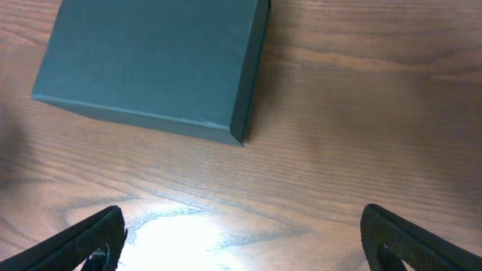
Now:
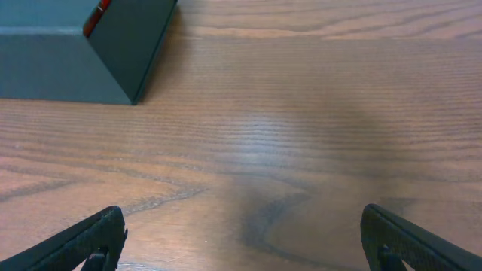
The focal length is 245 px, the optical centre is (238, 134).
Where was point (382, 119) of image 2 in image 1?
[476, 185]
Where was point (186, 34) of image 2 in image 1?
[283, 58]
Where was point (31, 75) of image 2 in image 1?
[163, 126]
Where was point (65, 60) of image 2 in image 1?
[201, 130]
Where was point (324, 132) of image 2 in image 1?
[415, 192]
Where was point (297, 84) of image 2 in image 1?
[395, 136]
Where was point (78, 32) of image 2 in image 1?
[226, 128]
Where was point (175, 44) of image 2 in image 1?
[274, 71]
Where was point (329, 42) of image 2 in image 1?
[438, 83]
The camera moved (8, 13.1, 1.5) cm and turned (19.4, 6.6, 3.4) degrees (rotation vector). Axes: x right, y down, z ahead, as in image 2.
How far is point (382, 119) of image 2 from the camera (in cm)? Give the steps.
Match in image 1: (476, 185)
Lens distortion: small
Without the rotation = (476, 185) rotated by (-19.4, -6.6, -3.4) degrees = (455, 256)
Shift in y = 256 - 119 = 137 px
Pixels from centre = 256 - 134 = 122 px
Depth = (focal length * move down - pixels from centre * move ahead) / shift = (245 * 13.1 - 122 * 1.5) / 137 = (3209.5 - 183) / 137 = 3026.5 / 137 = 22.1 cm
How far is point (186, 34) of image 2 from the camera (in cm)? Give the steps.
Match in image 1: (283, 58)
Lens distortion: small
Without the rotation = (283, 58) rotated by (-19.4, -6.6, -3.4) degrees = (251, 142)
Shift in y = 142 - 34 = 108 px
Pixels from centre = 142 - 134 = 8 px
Depth = (focal length * move down - pixels from centre * move ahead) / shift = (245 * 13.1 - 8 * 1.5) / 108 = (3209.5 - 12) / 108 = 3197.5 / 108 = 29.6 cm
